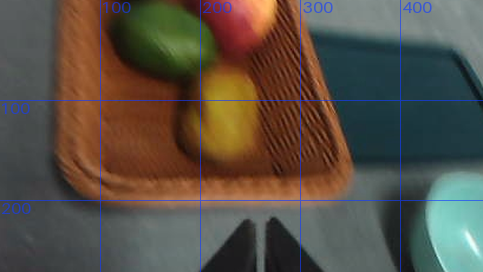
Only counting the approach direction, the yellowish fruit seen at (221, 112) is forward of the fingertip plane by 237mm.
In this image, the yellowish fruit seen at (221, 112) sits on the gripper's left.
